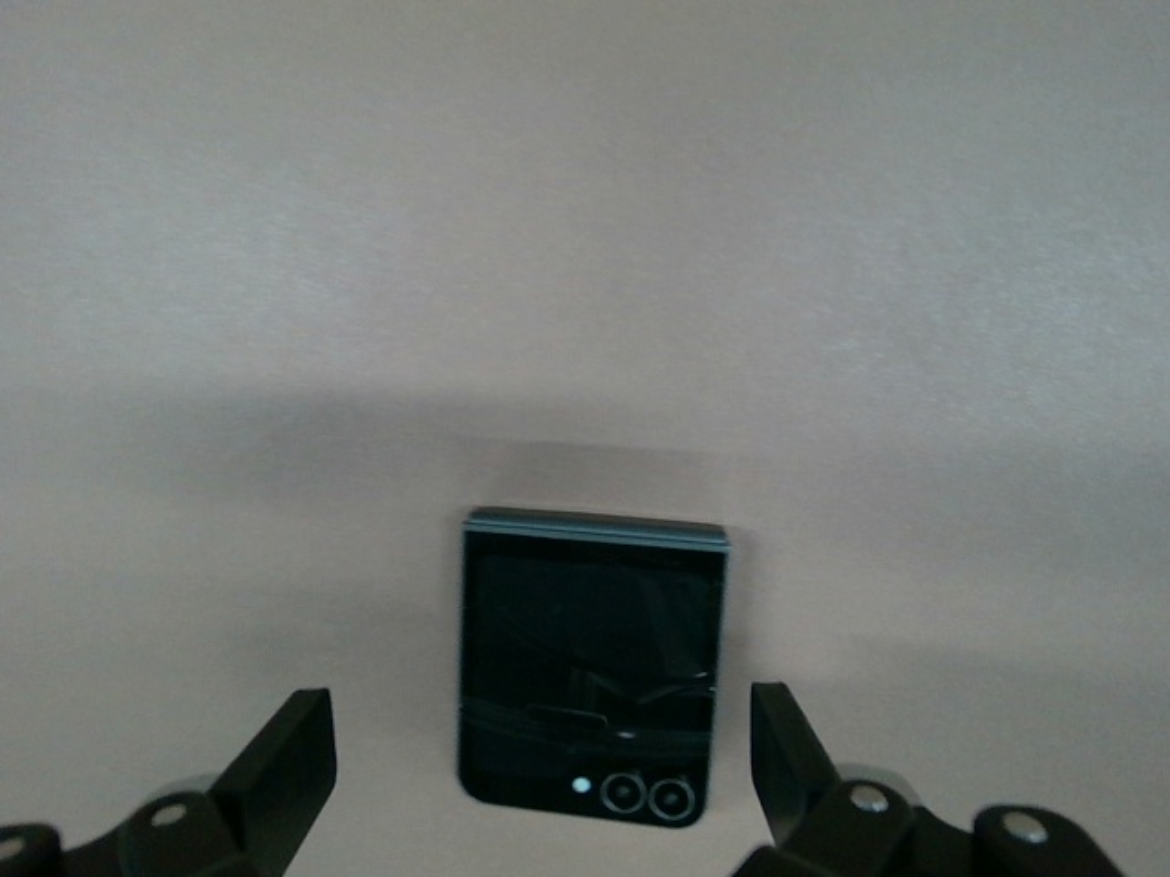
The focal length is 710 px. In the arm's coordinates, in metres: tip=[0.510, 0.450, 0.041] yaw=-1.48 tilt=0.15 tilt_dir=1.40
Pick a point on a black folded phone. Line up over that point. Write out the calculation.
Black folded phone: at (589, 647)
Going straight down, the gripper lands at: (564, 652)
Offset right in the picture ≈ 0.007 m
Offset up in the picture ≈ 0.001 m
Picture right, in the arm's axes = (cos(yaw), sin(yaw)) = (cos(-1.48), sin(-1.48)) = (0.091, -0.996)
Picture up, in the arm's axes = (-sin(yaw), cos(yaw)) = (0.996, 0.091)
Move = offset right × picture right + offset up × picture up = 0.007 × (0.091, -0.996) + 0.001 × (0.996, 0.091) = (0.002, -0.007) m
New position = tip + move = (0.510, 0.450) + (0.002, -0.007) = (0.512, 0.443) m
Length of the move = √(0.002² + (-0.007)²) = 0.007 m
Lined up before moving (within 0.02 m)? 0.007 < 0.02, so yes
